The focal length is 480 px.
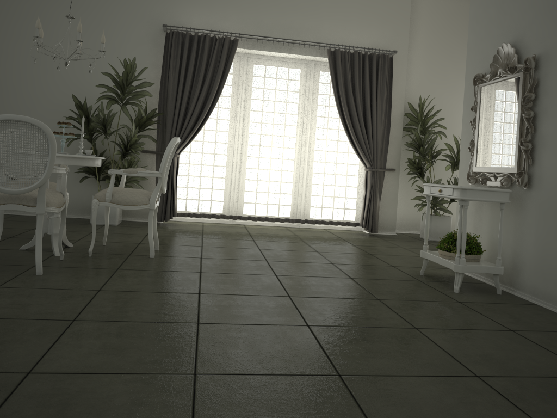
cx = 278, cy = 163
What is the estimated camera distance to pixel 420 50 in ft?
24.6

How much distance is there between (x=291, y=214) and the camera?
6.78 m

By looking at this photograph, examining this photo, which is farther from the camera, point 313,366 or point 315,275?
point 315,275

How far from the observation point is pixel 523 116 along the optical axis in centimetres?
369

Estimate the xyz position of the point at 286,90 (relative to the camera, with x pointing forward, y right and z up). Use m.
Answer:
(6.85, 0.11, 1.05)

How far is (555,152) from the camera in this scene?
3401mm

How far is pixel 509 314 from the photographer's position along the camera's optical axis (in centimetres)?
310

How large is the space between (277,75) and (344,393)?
17.8 feet

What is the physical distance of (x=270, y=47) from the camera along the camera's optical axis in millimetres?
6794

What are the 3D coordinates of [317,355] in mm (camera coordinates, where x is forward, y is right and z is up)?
(2169, 176, -867)

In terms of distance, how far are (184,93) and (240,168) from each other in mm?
1261

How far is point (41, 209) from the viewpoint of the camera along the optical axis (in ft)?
10.7

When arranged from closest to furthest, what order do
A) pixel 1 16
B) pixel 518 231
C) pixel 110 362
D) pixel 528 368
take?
pixel 110 362, pixel 528 368, pixel 518 231, pixel 1 16

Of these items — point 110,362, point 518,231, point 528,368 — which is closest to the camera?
point 110,362

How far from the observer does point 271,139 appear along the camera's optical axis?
6.77m

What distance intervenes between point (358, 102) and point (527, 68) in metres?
3.13

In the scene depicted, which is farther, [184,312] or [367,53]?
[367,53]

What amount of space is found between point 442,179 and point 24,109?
20.1 feet

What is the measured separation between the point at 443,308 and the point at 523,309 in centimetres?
60

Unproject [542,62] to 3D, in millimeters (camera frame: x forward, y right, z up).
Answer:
(3605, 1983, 760)

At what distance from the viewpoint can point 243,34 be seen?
6563mm

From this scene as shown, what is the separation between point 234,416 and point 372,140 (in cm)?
553

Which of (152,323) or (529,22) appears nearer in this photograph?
(152,323)
